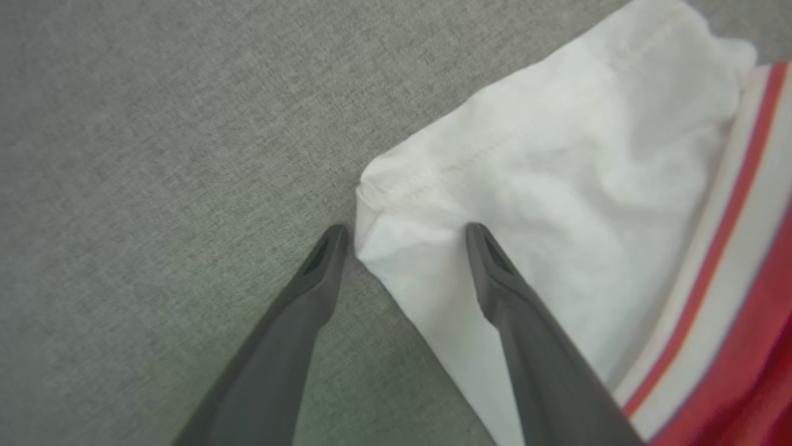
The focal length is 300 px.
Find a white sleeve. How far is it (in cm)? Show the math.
Position in the image: (532, 180)
Endpoints: (506, 76), (659, 312)
Size in pixels = √((659 - 506)² + (312 - 76)²) = 281 px
Physical size ≈ 9.4 cm
Distance = focal length · physical size / size in pixels = 300 · 9.4 / 281 = 10.0 cm
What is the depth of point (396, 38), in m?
0.092
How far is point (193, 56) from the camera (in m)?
0.090
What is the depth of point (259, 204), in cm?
9.0
